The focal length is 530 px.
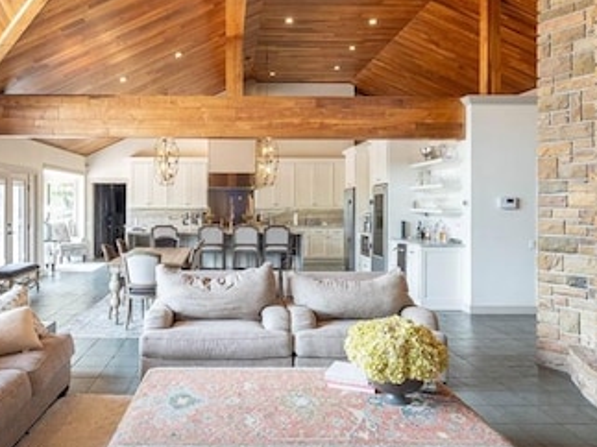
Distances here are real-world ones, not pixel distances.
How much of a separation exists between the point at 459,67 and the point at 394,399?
704 centimetres

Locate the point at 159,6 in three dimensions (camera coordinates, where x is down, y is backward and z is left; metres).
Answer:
(-2.58, -6.06, 1.66)

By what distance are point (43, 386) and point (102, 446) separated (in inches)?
22.1

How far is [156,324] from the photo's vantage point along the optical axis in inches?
150

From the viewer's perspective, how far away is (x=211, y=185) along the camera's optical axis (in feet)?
37.8

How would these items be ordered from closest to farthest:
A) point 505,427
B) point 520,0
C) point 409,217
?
point 505,427 → point 520,0 → point 409,217

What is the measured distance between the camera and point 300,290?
4.31 meters

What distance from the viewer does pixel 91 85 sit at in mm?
7406

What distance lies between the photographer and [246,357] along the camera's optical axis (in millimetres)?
3739

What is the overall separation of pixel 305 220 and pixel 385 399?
9.49 m

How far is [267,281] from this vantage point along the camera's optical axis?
4.19 metres

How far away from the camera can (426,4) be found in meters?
7.26

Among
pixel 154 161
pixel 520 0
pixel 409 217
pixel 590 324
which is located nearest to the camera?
pixel 590 324

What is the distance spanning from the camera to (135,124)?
6.30 m

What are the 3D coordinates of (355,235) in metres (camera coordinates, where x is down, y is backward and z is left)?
(0.22, -10.56, -1.05)

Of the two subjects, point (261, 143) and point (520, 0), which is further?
point (261, 143)

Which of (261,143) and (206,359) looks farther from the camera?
(261,143)

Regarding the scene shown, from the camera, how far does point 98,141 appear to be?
11.4m

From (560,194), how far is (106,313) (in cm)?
495

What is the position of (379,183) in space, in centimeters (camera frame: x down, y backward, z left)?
(-67, -904, -130)

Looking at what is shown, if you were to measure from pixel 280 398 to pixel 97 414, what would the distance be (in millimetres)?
1485

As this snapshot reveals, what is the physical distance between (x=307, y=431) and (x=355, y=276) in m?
2.38

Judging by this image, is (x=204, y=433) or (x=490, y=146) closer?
(x=204, y=433)
